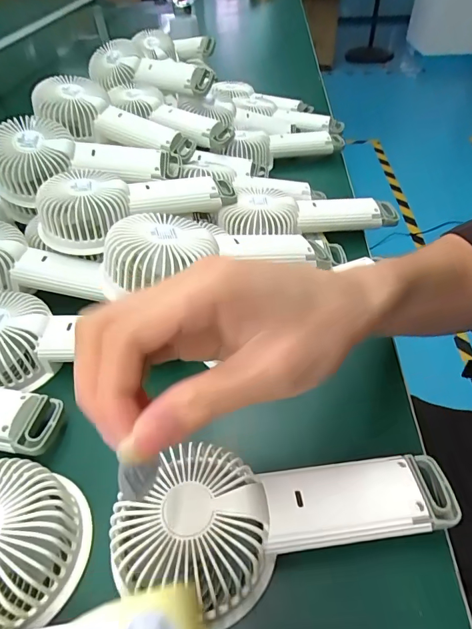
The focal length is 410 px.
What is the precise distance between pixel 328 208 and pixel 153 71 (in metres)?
0.32

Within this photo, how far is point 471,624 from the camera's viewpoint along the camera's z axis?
0.671 ft

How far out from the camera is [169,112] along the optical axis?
0.53 meters

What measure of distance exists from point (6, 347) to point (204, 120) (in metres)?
0.38

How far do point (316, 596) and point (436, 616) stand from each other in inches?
2.34

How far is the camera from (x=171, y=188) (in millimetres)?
397

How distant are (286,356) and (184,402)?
0.147 ft

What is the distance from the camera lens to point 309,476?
0.756 ft

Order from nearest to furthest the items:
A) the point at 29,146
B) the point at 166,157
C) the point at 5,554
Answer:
the point at 5,554, the point at 29,146, the point at 166,157

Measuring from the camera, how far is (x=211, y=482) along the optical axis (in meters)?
0.22

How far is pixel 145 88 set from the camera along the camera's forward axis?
0.54 meters

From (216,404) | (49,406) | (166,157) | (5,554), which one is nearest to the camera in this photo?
(216,404)

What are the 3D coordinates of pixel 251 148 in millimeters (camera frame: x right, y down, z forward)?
(19, -214, 533)

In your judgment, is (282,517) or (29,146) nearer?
(282,517)

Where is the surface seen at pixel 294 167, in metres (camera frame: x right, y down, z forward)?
(0.079, -0.200, 0.564)

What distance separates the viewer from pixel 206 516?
0.21 metres

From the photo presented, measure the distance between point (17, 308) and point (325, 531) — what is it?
266 mm

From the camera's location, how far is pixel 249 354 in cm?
16.9

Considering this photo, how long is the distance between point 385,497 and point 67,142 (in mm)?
397

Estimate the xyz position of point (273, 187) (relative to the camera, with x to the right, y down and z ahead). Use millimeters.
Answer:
(39, -134, 437)

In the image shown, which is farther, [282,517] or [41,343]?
[41,343]

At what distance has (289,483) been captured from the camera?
22.7 cm
